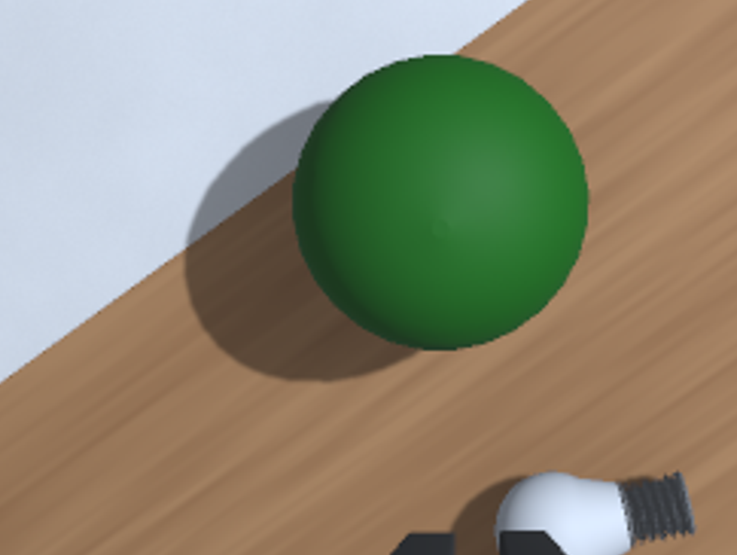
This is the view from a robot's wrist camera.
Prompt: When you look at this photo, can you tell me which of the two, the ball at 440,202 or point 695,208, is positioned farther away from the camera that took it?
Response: Point 695,208 is the farther one.

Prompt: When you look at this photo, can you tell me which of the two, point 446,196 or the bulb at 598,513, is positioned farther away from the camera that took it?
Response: The bulb at 598,513 is the farther one.

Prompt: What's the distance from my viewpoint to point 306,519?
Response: Looks like 29.6 centimeters.

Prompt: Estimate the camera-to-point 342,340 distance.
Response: The camera is 28.7 centimeters from point 342,340.

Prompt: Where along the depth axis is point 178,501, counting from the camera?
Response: Approximately 29.6 centimeters.

